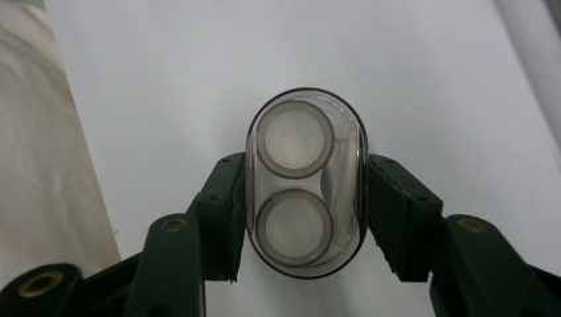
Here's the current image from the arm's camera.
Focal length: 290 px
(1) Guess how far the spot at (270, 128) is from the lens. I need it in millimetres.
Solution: 82 millimetres from the camera.
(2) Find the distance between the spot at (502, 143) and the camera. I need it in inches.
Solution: Estimated at 5.0 inches.
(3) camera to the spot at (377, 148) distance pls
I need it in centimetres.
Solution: Looks like 13.0 centimetres.
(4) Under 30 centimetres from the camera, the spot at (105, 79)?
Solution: Yes.
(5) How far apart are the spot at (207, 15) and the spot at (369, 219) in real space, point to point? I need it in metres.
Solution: Somewhere around 0.120 metres.
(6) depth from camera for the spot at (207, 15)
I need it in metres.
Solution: Maybe 0.139 metres.
